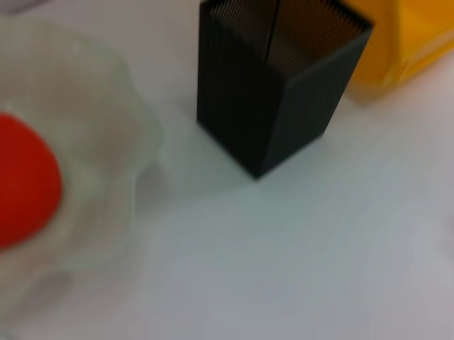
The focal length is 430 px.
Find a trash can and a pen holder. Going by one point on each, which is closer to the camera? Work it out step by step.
Trash can: at (416, 36), depth ≈ 30.8 cm
Pen holder: at (283, 85), depth ≈ 22.3 cm
Comparison: 22.3 < 30.8
Closer: pen holder
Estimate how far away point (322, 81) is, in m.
0.25
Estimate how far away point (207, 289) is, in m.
0.27
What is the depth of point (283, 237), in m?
0.29
